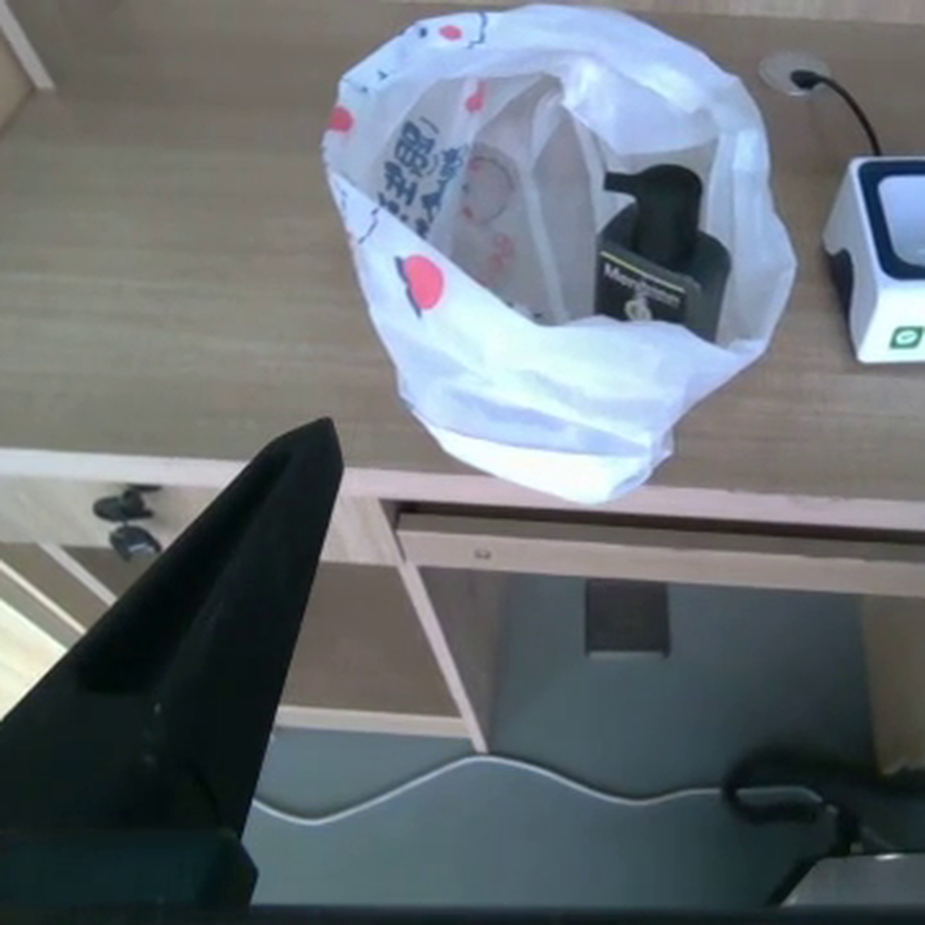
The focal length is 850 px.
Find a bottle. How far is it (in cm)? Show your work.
Pixel: (664, 260)
Opposite edges: (599, 243), (729, 256)
Size in pixels = sqrt((729 - 599)^2 + (256 - 243)^2) = 131 px
Real size ≈ 6.4 cm
Depth = focal length * real size / size in pixels = 850 * 6.4 / 131 = 41.5 cm
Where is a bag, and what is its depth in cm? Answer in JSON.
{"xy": [502, 104], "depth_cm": 58.0}
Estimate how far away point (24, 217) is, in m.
0.561
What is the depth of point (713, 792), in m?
1.051
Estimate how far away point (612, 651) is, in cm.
112.7
